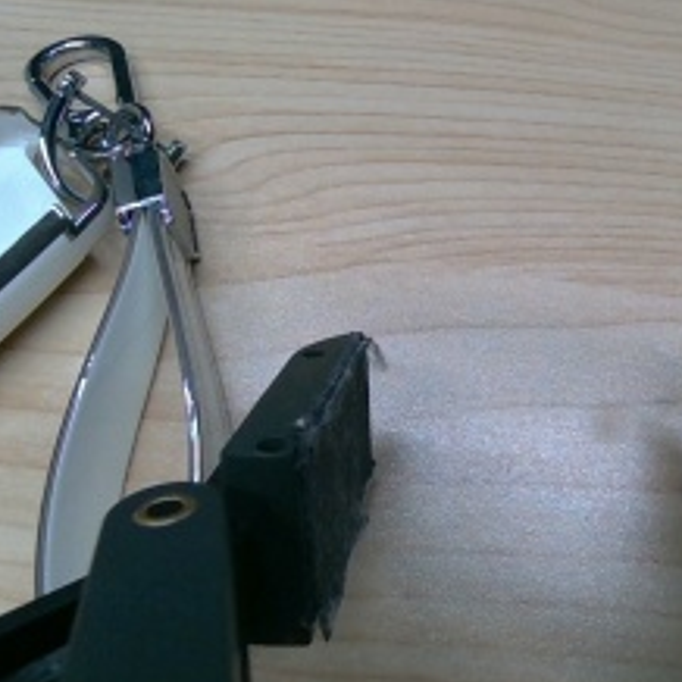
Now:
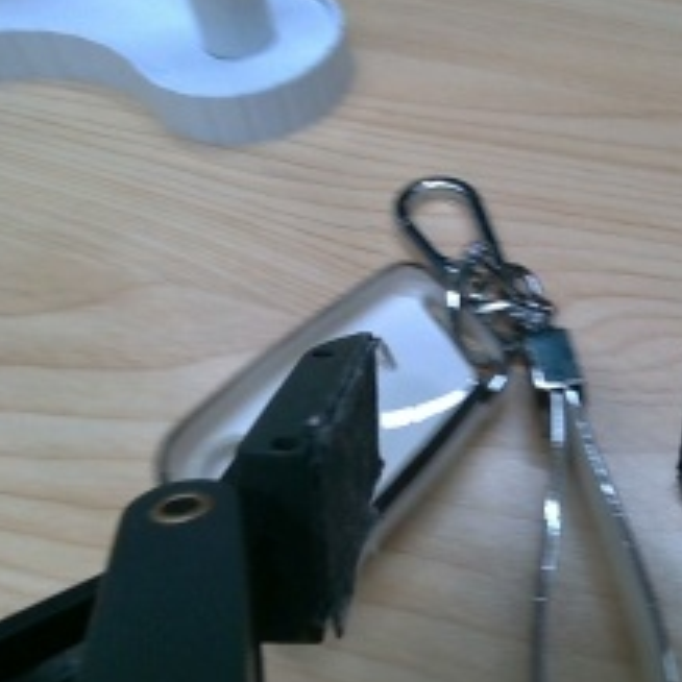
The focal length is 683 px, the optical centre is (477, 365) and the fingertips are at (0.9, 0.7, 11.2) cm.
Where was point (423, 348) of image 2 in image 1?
[16, 195]
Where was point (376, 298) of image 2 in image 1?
out of view
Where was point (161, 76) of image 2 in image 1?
out of view
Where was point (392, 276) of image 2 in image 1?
out of view
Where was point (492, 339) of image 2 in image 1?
[94, 177]
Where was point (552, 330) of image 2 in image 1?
[146, 154]
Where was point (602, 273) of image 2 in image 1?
[253, 116]
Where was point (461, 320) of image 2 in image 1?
[60, 163]
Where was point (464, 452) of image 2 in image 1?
[53, 298]
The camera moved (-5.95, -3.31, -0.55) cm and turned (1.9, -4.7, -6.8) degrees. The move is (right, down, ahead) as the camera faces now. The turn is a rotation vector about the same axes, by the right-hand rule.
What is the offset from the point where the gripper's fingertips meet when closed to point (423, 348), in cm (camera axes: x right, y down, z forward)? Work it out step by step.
Same point in image 1: (16, 195)
Lens distortion: small
Without the rotation = (16, 195) rotated by (-1.9, 4.7, 6.8) degrees = (117, 179)
Disparity in x = 117 - 423 = -306 px
Pixels from centre = 117 - 477 = -360 px
Depth = (focal length * move right - pixels from centre * move ahead) / disparity = (683 * (-5.95) - (-360) * (-0.55)) / (-306) = (-4063.85 - 198) / (-306) = -4261.85 / (-306) = 13.9 cm
Right of the camera = (x - centre x) * depth / focal length = (423 - 477) * 13.9 / 683 = -1.1 cm
Down from the camera = (y - centre y) * depth / focal length = (348 - 365) * 13.9 / 683 = -0.3 cm
Offset = (right, down, depth) - fingertips = (-1.1, -0.3, 13.9) - (0.9, 0.7, 11.2) = (-2.0, -1.0, 2.7) cm
If I closed now, would that point be between the fingertips? no
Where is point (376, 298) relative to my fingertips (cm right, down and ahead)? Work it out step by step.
Same point in image 1: out of view, so can't triangulate
Depth by eye: about 13.5 cm
Right of the camera = (x - centre x) * depth / focal length = (376 - 477) * 13.5 / 683 = -2.0 cm
Down from the camera = (y - centre y) * depth / focal length = (298 - 365) * 13.5 / 683 = -1.3 cm
Offset = (right, down, depth) - fingertips = (-2.0, -1.3, 13.5) - (0.9, 0.7, 11.2) = (-2.9, -2.0, 2.3) cm
If I closed now, would that point be between the fingertips? no
